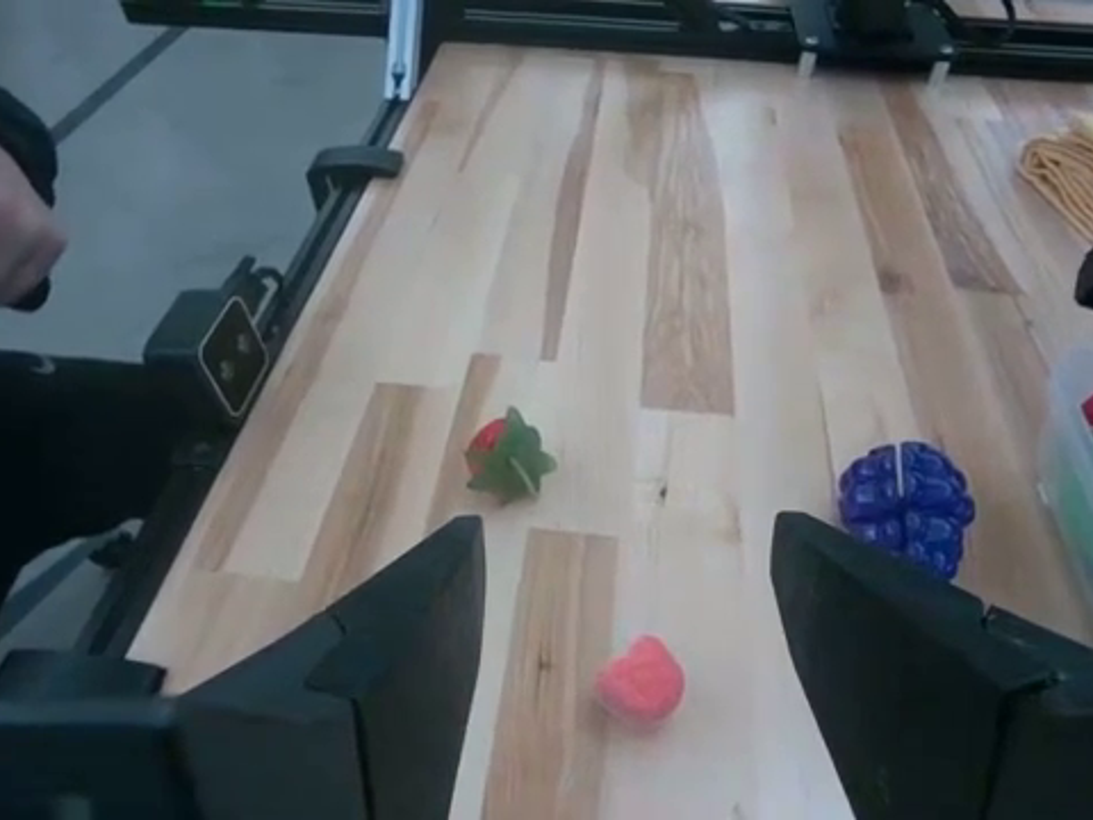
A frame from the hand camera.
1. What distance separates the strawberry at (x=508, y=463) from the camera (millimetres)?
I'd estimate 309 millimetres.
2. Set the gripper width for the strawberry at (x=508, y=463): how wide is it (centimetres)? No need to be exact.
Roughly 4 centimetres.
